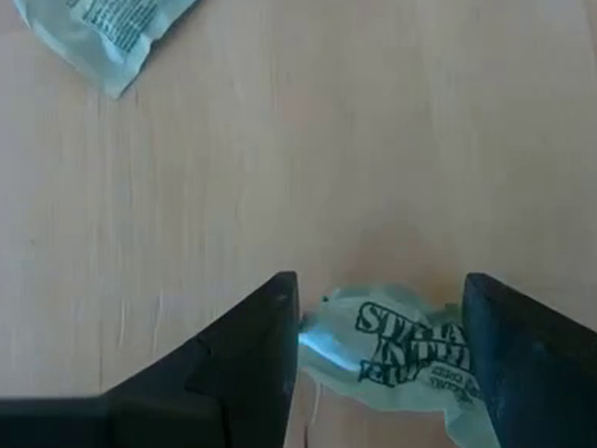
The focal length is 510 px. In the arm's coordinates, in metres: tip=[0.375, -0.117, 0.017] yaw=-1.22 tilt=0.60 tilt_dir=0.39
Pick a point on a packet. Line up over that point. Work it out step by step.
Packet: pixel (397, 363)
Where the gripper would land: (383, 294)
Offset right in the picture ≈ 0.002 m
Offset up in the picture ≈ -0.014 m
Picture right, in the arm's axes = (cos(yaw), sin(yaw)) = (cos(-1.22), sin(-1.22)) = (0.344, -0.939)
Picture up, in the arm's axes = (-sin(yaw), cos(yaw)) = (0.939, 0.344)
Move = offset right × picture right + offset up × picture up = 0.002 × (0.344, -0.939) + (-0.014) × (0.939, 0.344) = (-0.012, -0.007) m
Target = tip + move = (0.375, -0.117) + (-0.012, -0.007) = (0.363, -0.124) m
Length of the move = √((-0.012)² + (-0.007)²) = 0.014 m
Lined up to begin with (within 0.02 m)? 0.014 < 0.02, so yes
